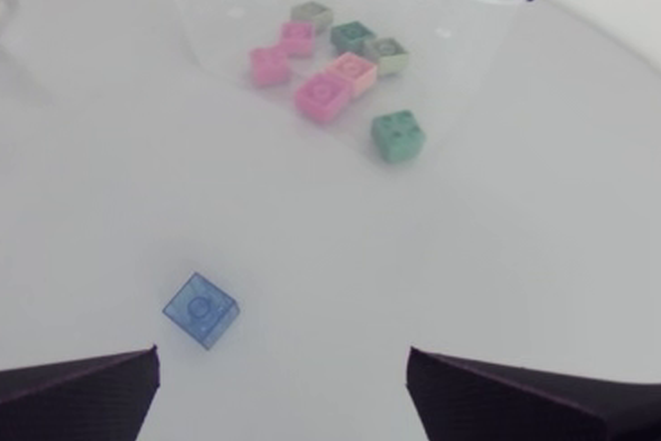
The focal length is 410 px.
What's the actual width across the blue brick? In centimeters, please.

3.5 centimeters

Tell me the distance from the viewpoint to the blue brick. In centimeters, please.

22.8 centimeters

